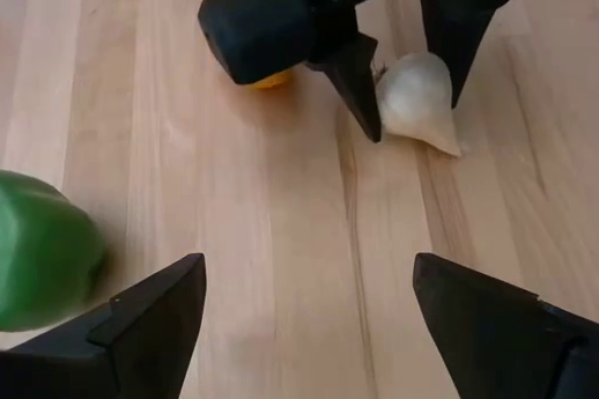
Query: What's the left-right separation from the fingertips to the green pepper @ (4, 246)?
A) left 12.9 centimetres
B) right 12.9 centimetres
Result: A)
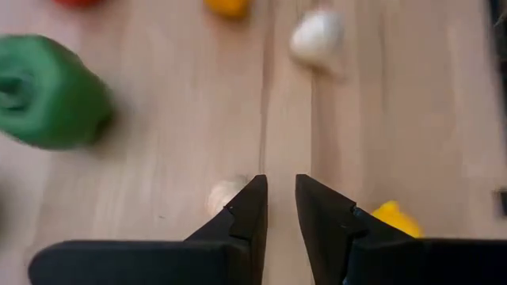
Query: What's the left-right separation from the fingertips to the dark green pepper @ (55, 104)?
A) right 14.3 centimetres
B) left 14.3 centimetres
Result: B)
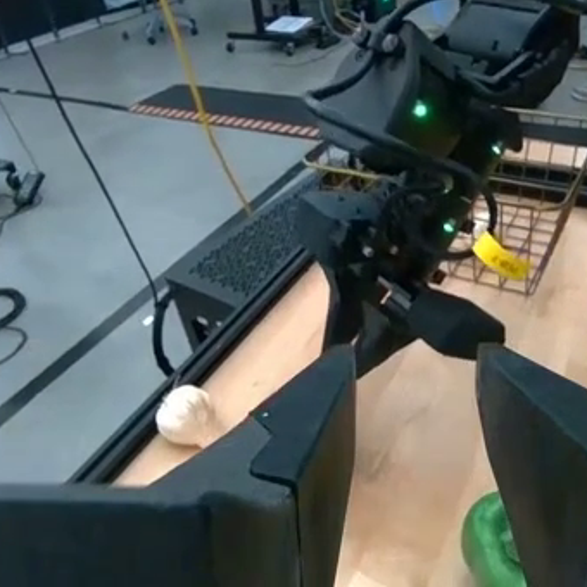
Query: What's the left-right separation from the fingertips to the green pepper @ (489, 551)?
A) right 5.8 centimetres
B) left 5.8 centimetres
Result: A)
